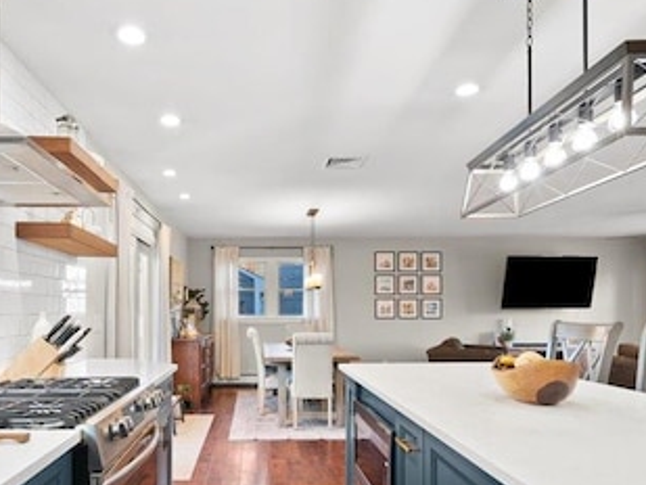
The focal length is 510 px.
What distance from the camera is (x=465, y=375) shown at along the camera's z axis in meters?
2.32

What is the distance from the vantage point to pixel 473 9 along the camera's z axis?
2.26 meters

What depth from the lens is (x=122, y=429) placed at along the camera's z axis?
4.35 feet

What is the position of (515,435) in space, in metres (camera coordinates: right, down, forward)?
(0.44, 0.46, 1.21)

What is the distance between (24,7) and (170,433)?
1959 mm

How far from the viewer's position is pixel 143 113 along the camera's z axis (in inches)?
121

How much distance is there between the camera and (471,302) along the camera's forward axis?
8.71 metres

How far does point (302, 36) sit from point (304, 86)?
1.66ft

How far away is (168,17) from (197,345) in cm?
454

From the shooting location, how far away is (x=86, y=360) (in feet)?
9.01

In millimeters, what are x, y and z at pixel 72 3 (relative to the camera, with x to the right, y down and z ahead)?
(-977, -900, 2015)

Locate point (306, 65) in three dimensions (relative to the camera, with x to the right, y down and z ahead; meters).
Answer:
(-0.11, -0.83, 2.64)

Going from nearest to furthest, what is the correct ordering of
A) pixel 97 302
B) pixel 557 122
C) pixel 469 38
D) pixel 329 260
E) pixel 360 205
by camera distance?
pixel 557 122
pixel 469 38
pixel 97 302
pixel 360 205
pixel 329 260

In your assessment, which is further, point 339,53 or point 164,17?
point 339,53

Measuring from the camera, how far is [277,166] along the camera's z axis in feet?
14.2

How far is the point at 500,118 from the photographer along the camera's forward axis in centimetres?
347

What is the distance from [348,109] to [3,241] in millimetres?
2029

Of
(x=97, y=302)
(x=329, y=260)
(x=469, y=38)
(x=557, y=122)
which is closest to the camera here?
(x=557, y=122)

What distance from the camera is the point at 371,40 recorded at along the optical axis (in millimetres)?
2446

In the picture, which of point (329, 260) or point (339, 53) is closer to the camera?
point (339, 53)

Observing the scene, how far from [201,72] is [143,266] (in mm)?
3130

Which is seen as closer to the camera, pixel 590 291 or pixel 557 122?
pixel 557 122

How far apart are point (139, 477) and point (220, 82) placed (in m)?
2.01
